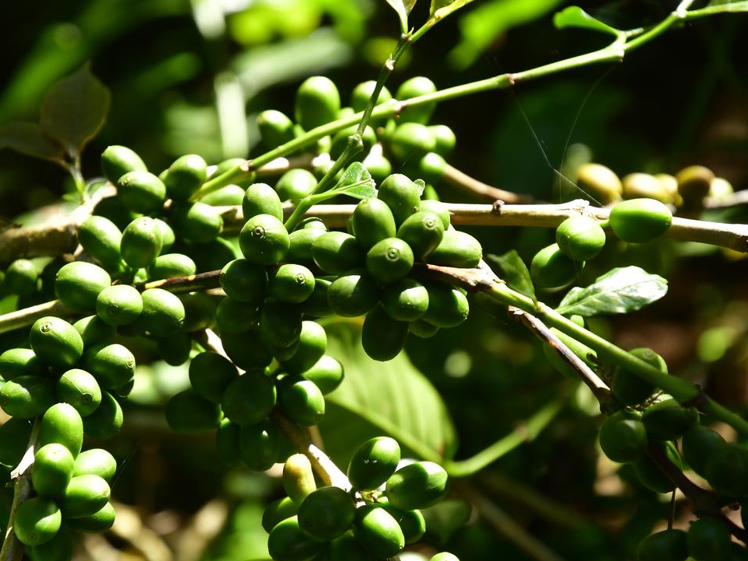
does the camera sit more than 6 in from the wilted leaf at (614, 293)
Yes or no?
yes

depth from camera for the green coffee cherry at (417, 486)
It's 29.3 cm away.

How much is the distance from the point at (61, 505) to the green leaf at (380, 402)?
Roughly 14.9 cm in a straight line.

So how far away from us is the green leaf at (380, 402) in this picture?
The depth is 40.9 cm.

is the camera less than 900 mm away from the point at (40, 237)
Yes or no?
yes

